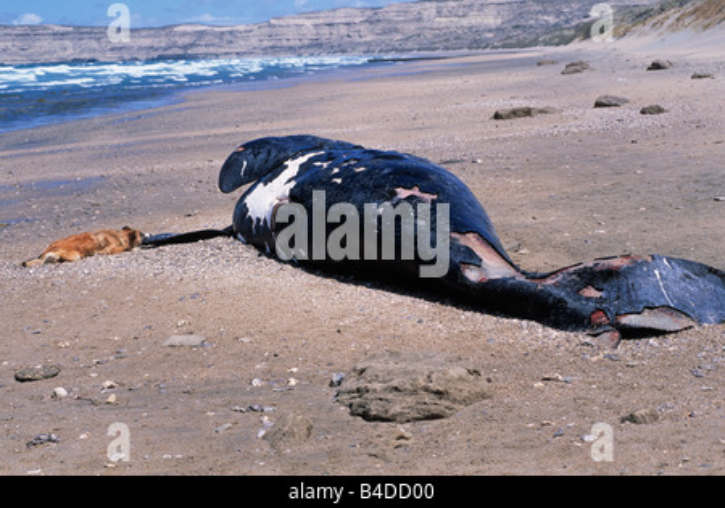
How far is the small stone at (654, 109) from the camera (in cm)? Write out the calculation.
Edges: (639, 111), (667, 110)
Real span ~ 38.9 cm
Span in the image = sqrt((667 - 639)**2 + (111 - 110)**2) = 28 px
Focal length ~ 870 px
Depth = focal length * real span / span in the image = 870 * 38.9 / 28 = 1208.7 cm
